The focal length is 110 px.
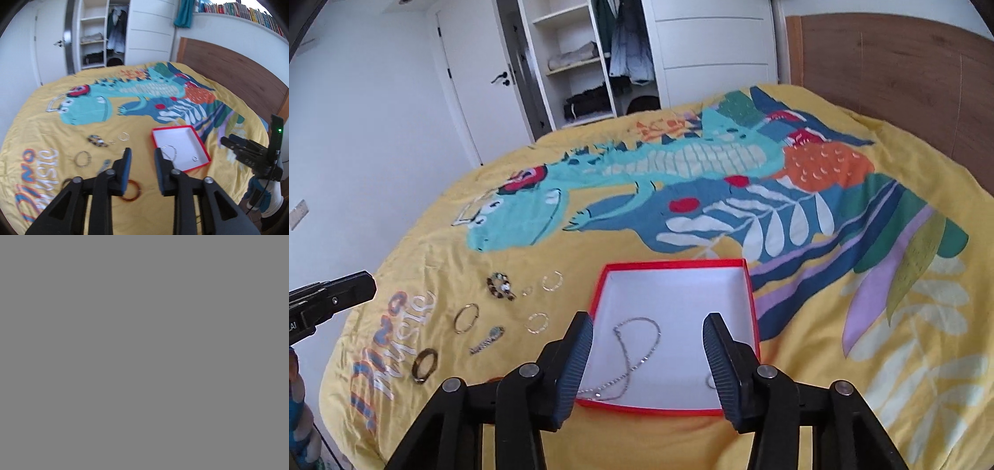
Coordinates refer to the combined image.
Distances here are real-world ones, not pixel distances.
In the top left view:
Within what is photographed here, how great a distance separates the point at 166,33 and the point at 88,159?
1.812 meters

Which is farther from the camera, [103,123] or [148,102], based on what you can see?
[148,102]

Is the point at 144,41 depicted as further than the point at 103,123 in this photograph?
Yes

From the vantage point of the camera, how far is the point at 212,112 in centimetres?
59.6

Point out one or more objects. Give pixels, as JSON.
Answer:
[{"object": "amber bangle", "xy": [132, 191]}, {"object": "silver bangle", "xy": [82, 158]}, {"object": "wooden headboard", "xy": [235, 72]}, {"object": "silver chain necklace", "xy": [170, 152]}, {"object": "beaded bracelet", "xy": [97, 140]}, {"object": "small ring", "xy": [195, 158]}]

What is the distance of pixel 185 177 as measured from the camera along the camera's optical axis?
71 mm

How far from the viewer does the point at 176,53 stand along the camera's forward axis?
1421mm

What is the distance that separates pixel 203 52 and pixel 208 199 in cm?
138.8

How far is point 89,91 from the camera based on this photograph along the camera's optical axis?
0.711 metres

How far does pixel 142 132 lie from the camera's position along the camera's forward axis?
1.600 feet

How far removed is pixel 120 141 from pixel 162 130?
18.7 centimetres

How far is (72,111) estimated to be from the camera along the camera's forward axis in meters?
0.542

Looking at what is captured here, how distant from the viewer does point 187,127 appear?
50.5 centimetres

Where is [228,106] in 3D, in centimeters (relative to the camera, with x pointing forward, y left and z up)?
(54.7, -54.2, 10.0)

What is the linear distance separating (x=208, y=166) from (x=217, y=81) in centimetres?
93.7

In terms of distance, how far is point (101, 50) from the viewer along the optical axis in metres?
1.428

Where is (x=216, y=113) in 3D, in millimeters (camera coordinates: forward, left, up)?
(578, -460, 54)

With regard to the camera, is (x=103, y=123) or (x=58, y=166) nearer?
(x=58, y=166)
